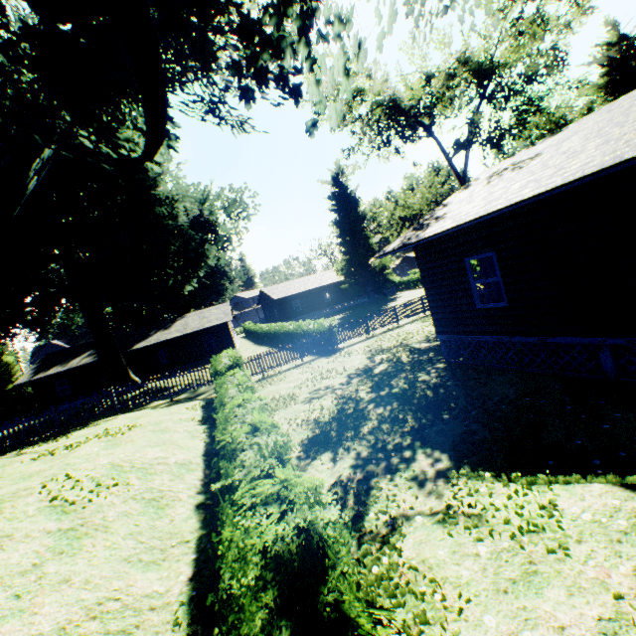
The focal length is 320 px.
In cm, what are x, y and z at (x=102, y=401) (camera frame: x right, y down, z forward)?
(-1059, 413, 1565)

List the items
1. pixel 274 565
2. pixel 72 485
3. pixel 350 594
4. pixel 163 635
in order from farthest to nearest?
pixel 72 485
pixel 163 635
pixel 274 565
pixel 350 594

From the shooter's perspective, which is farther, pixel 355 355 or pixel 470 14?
pixel 355 355

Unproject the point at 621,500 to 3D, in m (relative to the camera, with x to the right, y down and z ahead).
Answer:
(3.60, 2.16, 3.78)

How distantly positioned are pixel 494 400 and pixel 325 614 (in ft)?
23.4

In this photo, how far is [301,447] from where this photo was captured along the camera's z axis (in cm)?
850

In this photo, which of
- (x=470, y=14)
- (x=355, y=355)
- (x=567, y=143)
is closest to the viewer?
(x=470, y=14)

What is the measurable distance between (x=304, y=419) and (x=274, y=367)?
907cm

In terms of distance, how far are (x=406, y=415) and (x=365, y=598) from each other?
21.5 feet

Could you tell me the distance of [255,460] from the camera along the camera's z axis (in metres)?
4.69

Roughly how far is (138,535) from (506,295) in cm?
1022

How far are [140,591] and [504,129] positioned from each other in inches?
1070

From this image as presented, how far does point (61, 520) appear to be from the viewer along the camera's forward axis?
5.88 metres

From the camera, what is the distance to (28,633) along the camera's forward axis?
13.3 feet

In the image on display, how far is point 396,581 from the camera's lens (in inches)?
142

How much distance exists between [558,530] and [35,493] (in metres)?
9.08

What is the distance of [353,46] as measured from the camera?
7.97m

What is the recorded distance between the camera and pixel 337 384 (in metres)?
13.1

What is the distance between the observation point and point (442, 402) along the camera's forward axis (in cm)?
862

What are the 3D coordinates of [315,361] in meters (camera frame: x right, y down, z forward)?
(-0.15, 2.53, 18.64)

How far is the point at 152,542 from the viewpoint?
19.4ft

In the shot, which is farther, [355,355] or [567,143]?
[355,355]

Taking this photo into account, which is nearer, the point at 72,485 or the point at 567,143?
the point at 72,485
